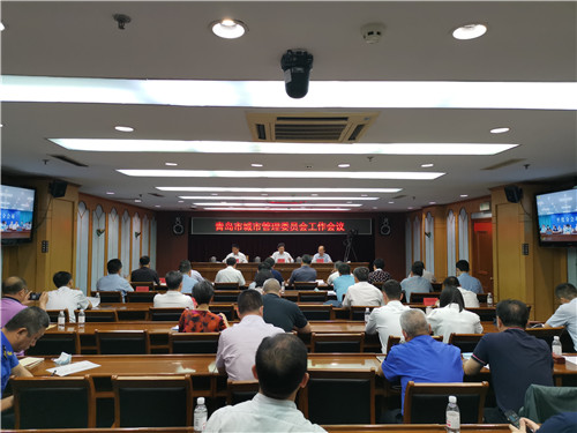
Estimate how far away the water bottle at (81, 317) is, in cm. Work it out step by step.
Edge pixels: (81, 309), (81, 328)
Real span ≈ 19.9 cm
Span in pixels = 328 - 309 = 19 px
Focal length ≈ 450 px
Depth = focal length · real span / span in pixels = 450 · 19.9 / 19 = 471.3 cm
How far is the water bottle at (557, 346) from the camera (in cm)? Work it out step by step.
Edge pixels: (555, 335), (557, 356)
Real span ≈ 15.9 cm
Span in pixels = √((557 - 555)² + (356 - 335)²) = 21 px
Depth = focal length · real span / span in pixels = 450 · 15.9 / 21 = 340.7 cm
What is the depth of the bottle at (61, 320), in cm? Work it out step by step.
Edge pixels: (61, 310), (61, 329)
Real span ≈ 19.0 cm
Span in pixels = 329 - 310 = 19 px
Depth = focal length · real span / span in pixels = 450 · 19.0 / 19 = 450.0 cm
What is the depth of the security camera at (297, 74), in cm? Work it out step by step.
Edge pixels: (298, 48), (291, 98)
Real span ≈ 23.7 cm
Span in pixels = √((298 - 291)² + (98 - 48)²) = 50 px
Depth = focal length · real span / span in pixels = 450 · 23.7 / 50 = 213.3 cm
